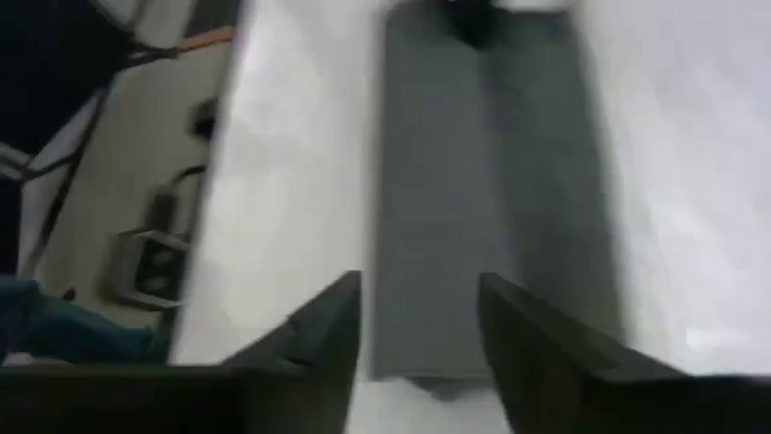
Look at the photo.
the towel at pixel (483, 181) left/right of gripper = Right
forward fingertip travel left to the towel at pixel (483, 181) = 5 in
